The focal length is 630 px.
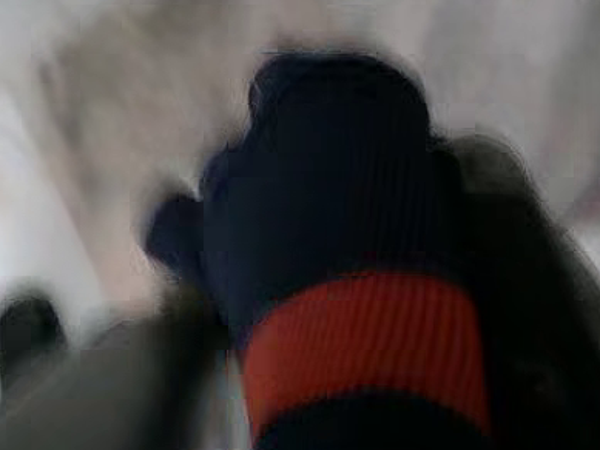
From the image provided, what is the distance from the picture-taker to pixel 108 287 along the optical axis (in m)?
0.685

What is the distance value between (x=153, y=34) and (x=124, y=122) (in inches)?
3.94

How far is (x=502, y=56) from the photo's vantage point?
2.107ft

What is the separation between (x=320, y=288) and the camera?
69 mm

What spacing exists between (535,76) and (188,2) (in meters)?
0.380

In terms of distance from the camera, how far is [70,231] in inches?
26.95

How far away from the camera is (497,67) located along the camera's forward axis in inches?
25.32

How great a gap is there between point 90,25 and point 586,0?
0.535 meters

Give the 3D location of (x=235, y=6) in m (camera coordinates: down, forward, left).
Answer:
(-0.235, 0.660, 0.070)

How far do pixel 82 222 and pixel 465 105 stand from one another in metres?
0.427

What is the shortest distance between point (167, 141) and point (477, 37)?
0.349m

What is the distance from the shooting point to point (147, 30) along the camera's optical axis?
0.668 meters

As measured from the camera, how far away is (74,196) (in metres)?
0.682

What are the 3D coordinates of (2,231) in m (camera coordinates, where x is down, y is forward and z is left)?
(0.006, 0.691, 0.320)

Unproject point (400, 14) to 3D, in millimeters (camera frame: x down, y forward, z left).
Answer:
(-225, 648, -107)

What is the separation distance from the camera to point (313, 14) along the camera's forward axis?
2.147ft

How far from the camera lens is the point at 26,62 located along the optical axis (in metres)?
0.680

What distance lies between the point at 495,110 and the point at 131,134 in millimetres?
389
